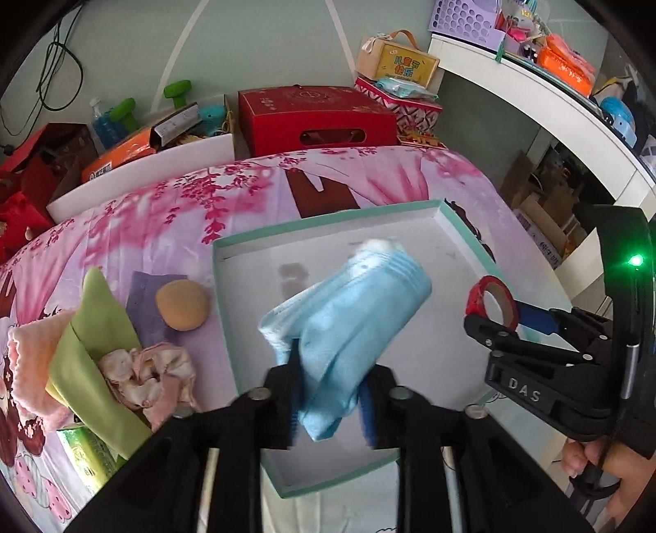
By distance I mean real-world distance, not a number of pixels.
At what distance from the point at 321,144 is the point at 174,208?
318mm

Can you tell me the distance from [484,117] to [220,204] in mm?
1232

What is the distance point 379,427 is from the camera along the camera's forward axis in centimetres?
6.4

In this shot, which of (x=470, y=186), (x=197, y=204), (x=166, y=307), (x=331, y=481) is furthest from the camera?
(x=470, y=186)

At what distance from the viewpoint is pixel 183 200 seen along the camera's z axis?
293 mm

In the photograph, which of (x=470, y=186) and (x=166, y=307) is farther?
(x=470, y=186)

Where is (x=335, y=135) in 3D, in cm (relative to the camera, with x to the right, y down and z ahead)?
(1.8, -30.3, 46.0)

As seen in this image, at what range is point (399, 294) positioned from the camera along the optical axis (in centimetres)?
10.2

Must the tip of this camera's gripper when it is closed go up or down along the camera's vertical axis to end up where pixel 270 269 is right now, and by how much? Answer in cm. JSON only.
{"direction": "up", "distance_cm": 4.7}

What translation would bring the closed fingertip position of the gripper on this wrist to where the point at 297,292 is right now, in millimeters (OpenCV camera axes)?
(-27, -25, 107)

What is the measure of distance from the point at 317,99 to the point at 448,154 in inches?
12.43

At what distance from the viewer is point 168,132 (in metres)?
0.305

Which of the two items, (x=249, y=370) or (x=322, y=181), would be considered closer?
(x=249, y=370)

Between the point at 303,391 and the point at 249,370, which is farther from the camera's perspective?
the point at 249,370

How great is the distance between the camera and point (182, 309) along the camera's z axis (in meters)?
0.193

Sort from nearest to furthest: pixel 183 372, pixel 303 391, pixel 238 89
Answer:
pixel 303 391 → pixel 183 372 → pixel 238 89

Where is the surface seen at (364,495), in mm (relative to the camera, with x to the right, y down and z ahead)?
(30, 170, 145)

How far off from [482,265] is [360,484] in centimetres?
27.1

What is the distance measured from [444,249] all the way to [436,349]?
135 mm

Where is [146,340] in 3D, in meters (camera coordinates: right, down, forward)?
(-0.151, 0.048, 0.168)

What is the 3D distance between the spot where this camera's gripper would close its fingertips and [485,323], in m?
0.112

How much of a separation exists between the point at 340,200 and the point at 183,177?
0.252 m

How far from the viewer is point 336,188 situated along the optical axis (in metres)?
0.335

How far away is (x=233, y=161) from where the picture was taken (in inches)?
14.92

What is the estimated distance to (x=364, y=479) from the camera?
15.3 cm

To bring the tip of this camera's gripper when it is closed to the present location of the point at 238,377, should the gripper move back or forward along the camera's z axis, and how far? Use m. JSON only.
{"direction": "forward", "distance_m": 0.045}

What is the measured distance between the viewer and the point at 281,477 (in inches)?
5.73
